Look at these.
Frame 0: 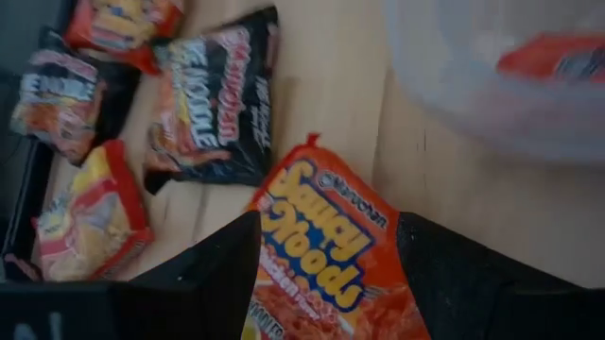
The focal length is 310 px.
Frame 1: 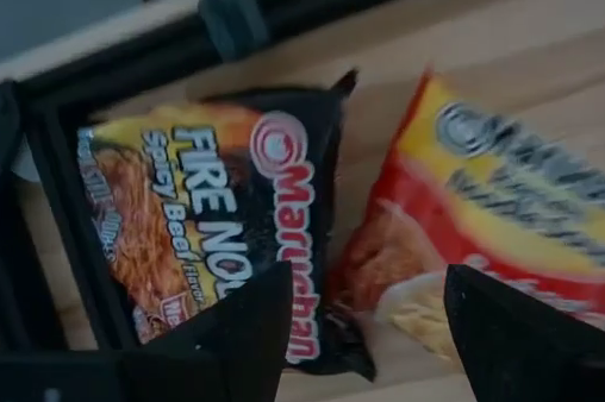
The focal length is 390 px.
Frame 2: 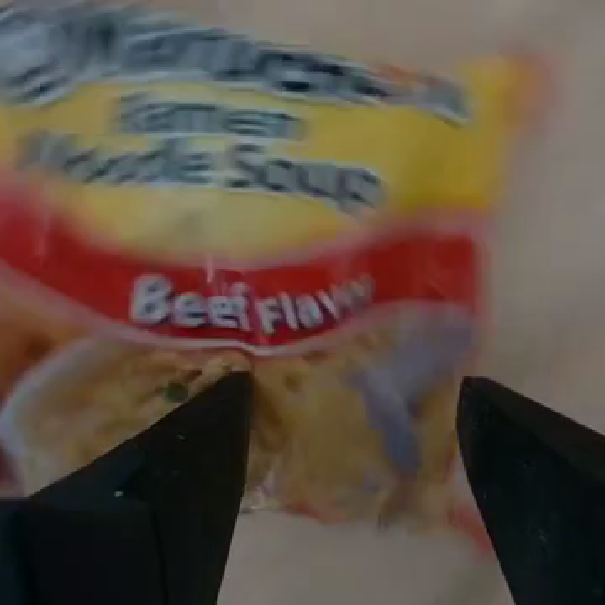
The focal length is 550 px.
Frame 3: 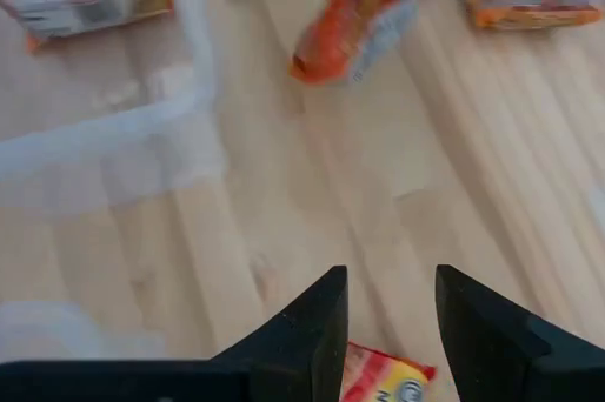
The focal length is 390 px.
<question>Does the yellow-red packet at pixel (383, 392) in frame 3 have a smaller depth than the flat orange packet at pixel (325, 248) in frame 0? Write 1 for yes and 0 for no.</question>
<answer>0</answer>
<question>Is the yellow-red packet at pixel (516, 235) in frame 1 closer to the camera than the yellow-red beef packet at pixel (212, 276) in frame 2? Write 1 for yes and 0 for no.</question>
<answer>0</answer>
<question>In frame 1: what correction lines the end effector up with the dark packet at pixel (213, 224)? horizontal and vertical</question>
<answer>left by 58 millimeters, up by 2 millimeters</answer>
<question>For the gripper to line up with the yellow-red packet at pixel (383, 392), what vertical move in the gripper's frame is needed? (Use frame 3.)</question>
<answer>down by 172 millimeters</answer>
